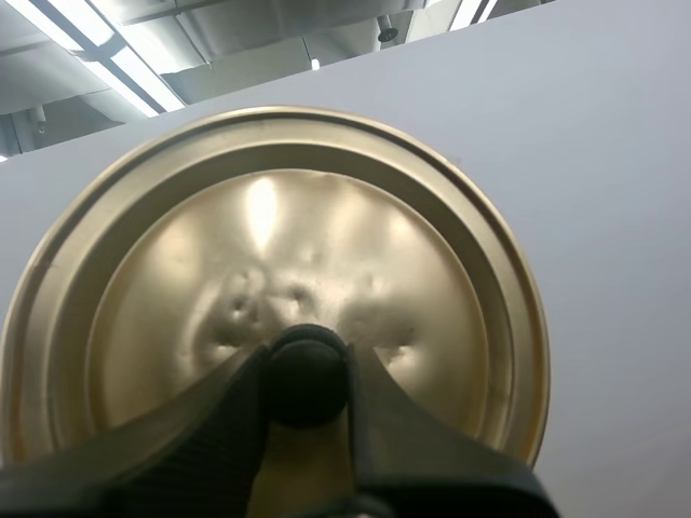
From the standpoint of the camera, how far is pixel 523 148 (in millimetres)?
407

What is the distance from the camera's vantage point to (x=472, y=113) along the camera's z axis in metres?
0.41

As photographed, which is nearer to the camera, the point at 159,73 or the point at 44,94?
the point at 44,94

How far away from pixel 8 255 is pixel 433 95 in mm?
449

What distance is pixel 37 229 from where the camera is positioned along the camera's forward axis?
412mm

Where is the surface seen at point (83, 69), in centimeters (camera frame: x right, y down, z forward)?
(-179.2, -125.3, 276.2)

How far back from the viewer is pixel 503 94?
1.341 feet

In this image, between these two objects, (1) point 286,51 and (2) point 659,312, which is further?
(1) point 286,51

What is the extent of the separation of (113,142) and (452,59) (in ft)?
1.13

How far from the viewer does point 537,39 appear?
411 mm

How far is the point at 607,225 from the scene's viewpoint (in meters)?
0.40

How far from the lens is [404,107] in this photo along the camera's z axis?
409 mm

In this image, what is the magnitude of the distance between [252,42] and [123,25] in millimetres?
923

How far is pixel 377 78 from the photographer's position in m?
0.41

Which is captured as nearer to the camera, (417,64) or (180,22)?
(417,64)

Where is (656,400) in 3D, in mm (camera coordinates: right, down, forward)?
(301, 142, 412)

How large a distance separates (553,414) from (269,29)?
10.889 ft
